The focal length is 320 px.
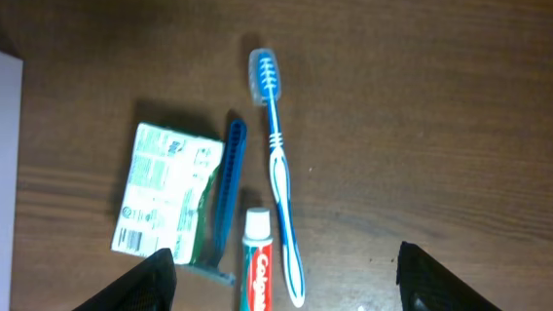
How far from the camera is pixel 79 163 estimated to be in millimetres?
228

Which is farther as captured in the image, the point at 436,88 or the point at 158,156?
the point at 436,88

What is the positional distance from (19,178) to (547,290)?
0.418m

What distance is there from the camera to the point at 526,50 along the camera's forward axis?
253 millimetres

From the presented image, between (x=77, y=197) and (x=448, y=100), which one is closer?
(x=77, y=197)

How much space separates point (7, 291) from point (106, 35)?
19.6 cm

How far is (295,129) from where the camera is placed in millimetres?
239

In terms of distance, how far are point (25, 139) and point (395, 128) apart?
0.274 metres

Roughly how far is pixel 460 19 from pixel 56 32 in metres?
0.307

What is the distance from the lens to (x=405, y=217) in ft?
0.812

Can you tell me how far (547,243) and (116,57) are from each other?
0.369 m

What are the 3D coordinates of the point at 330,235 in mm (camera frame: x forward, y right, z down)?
(243, 41, 61)

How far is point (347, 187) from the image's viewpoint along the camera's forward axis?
0.797 feet

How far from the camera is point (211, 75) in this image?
234 millimetres

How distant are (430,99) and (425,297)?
206 mm

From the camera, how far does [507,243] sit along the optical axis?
255 mm

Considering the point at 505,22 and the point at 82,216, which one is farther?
the point at 505,22

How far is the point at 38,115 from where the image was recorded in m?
0.225

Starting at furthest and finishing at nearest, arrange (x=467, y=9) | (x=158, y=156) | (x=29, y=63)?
(x=467, y=9)
(x=29, y=63)
(x=158, y=156)

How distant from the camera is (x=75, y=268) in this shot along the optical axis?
0.749ft

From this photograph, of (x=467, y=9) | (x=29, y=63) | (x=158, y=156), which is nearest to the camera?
(x=158, y=156)

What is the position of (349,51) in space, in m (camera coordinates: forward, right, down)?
(0.242, 0.056, -0.080)

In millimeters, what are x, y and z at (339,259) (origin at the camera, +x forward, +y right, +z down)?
(244, 48, 80)
